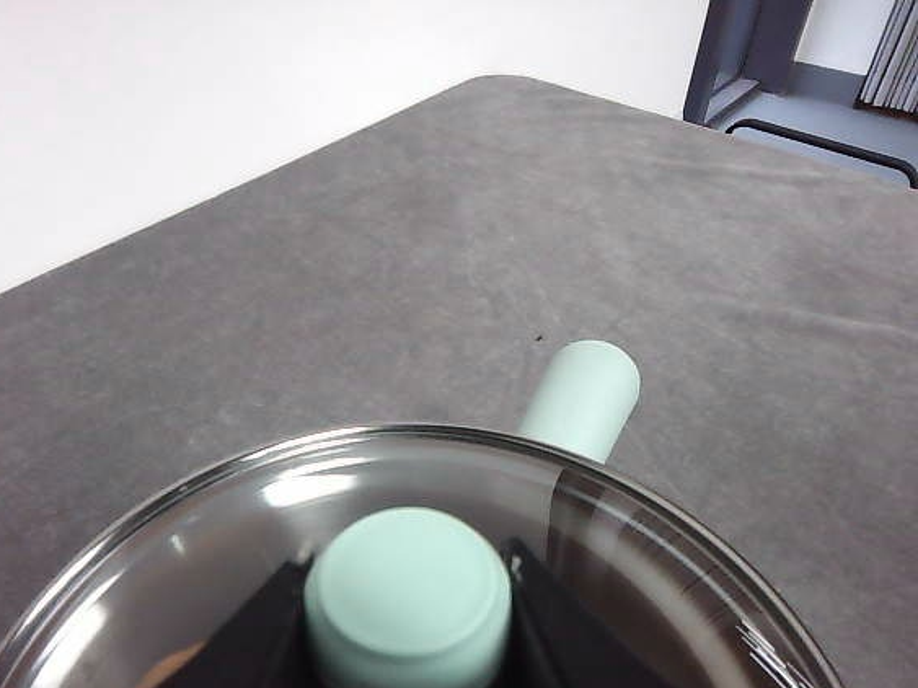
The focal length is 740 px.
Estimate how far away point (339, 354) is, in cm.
43.7
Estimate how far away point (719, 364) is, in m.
0.44
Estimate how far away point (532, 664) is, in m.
0.09
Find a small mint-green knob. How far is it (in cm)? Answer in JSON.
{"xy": [408, 599], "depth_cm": 9.2}
